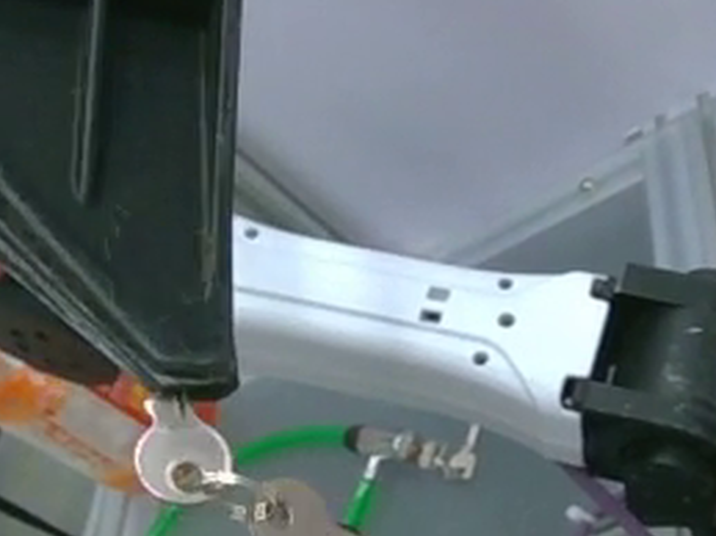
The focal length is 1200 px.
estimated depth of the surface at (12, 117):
20.6cm
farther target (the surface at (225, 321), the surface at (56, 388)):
the surface at (56, 388)
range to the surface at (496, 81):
72.9cm
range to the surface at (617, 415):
42.3cm
